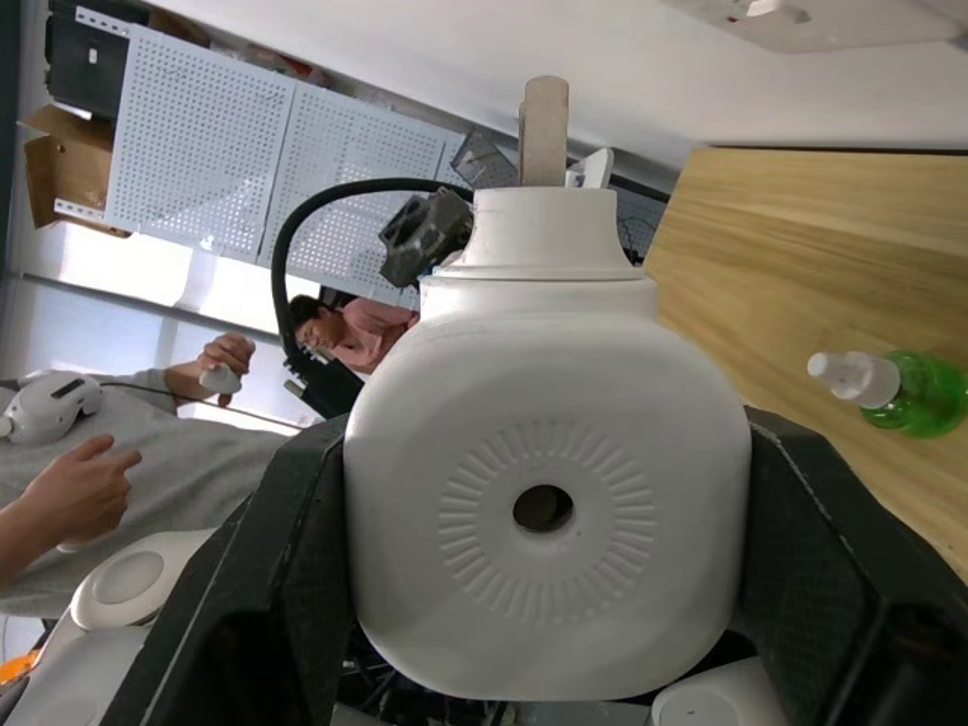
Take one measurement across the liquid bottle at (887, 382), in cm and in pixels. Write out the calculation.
Actual size ≈ 3.9 cm
Opposite edges: (887, 354), (887, 428)
Size in pixels = 428 − 354 = 74 px
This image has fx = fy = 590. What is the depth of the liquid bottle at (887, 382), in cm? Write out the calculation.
Depth = focal length × actual size / size in pixels = 590 × 3.9 / 74 = 31.1 cm
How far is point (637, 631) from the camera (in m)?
0.08
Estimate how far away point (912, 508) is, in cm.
30.0
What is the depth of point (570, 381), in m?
0.07
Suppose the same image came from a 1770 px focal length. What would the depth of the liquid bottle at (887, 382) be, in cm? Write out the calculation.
Depth = focal length × actual size / size in pixels = 1770 × 3.9 / 74 = 93.3 cm
